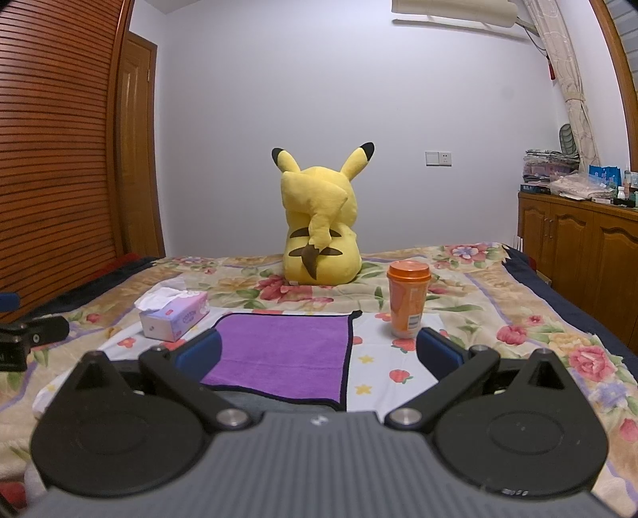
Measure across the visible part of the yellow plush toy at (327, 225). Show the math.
Real size ≈ 35.9 cm
Edge pixels: (324, 167), (331, 285)
Size in pixels = sqrt((331 - 324)^2 + (285 - 167)^2) = 118 px
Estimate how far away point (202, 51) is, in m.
1.630
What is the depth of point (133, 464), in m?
0.035
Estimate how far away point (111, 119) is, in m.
0.850
